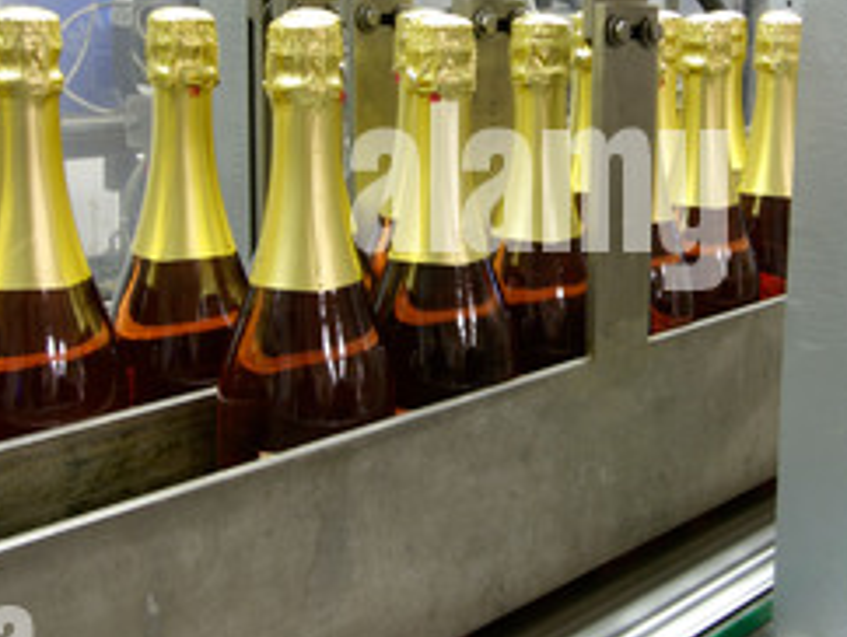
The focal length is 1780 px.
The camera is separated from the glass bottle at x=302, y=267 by 36.2 in.
